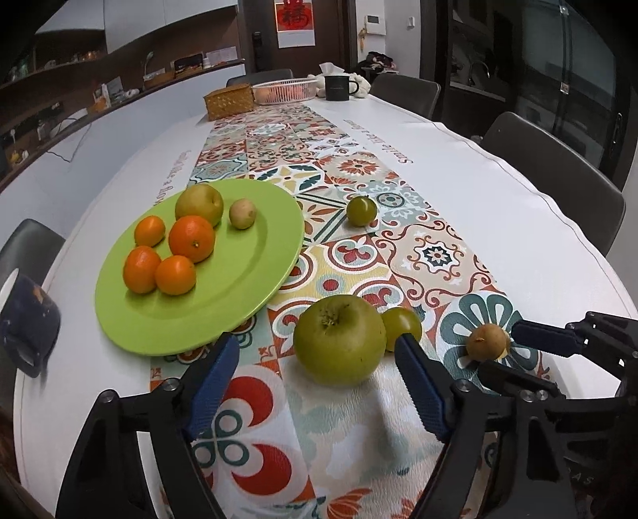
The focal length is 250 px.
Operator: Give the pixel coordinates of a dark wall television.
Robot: There isn't a dark wall television in this view.
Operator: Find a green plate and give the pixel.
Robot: (x=239, y=288)
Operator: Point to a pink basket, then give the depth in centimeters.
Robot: (x=285, y=90), 66 cm
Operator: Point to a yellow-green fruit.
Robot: (x=199, y=204)
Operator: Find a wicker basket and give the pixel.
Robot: (x=229, y=102)
